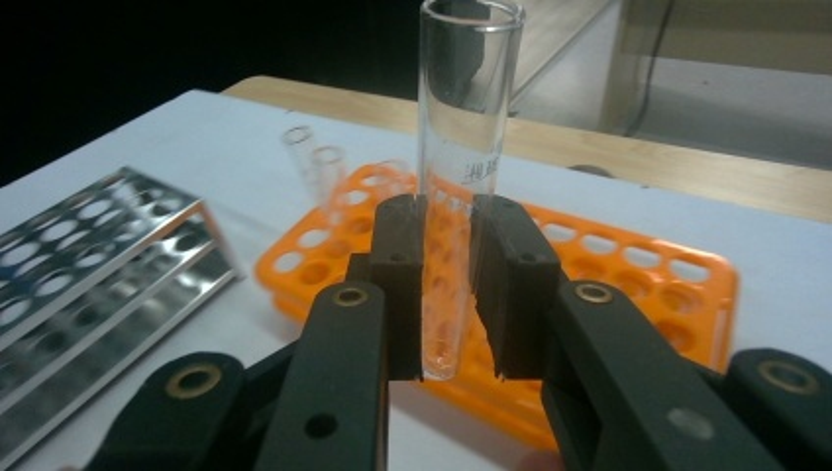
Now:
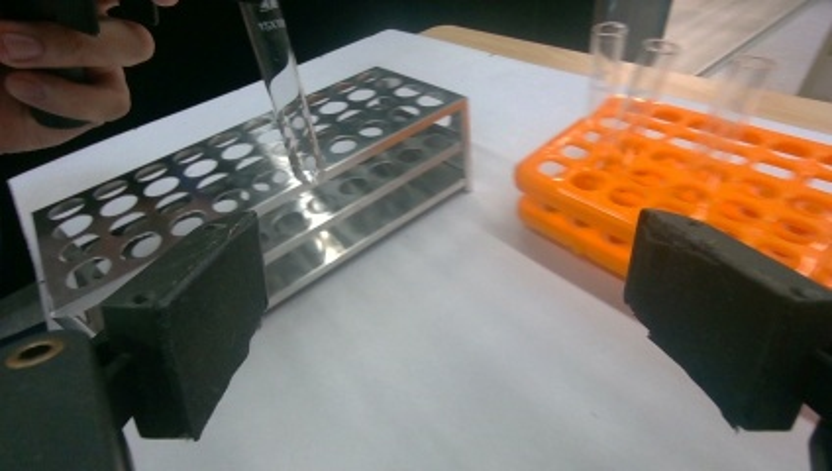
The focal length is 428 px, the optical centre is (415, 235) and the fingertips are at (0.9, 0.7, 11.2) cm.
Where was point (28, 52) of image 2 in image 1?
out of view
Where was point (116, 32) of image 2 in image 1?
out of view
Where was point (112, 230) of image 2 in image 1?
out of view
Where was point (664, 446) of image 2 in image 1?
out of view
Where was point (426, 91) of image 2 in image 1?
[163, 196]
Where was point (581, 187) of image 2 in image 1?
[305, 282]
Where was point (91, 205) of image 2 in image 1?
out of view
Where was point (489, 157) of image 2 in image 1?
[267, 234]
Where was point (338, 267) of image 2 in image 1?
[97, 397]
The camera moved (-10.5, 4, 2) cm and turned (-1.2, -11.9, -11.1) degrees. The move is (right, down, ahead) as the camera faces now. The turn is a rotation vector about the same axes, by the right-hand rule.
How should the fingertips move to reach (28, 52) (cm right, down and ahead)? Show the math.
Same point in image 1: out of view, so can't triangulate
Depth ≈ 17.7 cm
Right of the camera = (x − centre x) × depth ÷ focal length = (28 − 415) × 17.7 ÷ 428 = -16.0 cm
Down from the camera = (y − centre y) × depth ÷ focal length = (52 − 235) × 17.7 ÷ 428 = -7.6 cm
Offset = (right, down, depth) − fingertips = (-16.0, -7.6, 17.7) − (0.9, 0.7, 11.2) = (-16.9, -8.3, 6.5) cm
Would closing now pinch that exact spot? no
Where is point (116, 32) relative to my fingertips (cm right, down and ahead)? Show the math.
Same point in image 1: out of view, so can't triangulate
Depth ≈ 19.7 cm
Right of the camera = (x − centre x) × depth ÷ focal length = (116 − 415) × 19.7 ÷ 428 = -13.8 cm
Down from the camera = (y − centre y) × depth ÷ focal length = (32 − 235) × 19.7 ÷ 428 = -9.3 cm
Offset = (right, down, depth) − fingertips = (-13.8, -9.3, 19.7) − (0.9, 0.7, 11.2) = (-14.7, -10.0, 8.5) cm
Would closing now pinch that exact spot? no
